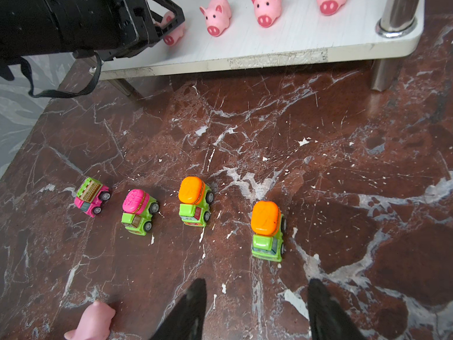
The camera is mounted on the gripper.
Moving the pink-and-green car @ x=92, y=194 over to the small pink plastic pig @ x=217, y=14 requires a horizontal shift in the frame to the right.
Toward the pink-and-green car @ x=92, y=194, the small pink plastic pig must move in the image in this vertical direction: down.
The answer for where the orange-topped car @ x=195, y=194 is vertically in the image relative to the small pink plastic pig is down.
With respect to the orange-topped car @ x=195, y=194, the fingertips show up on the right side of the frame.
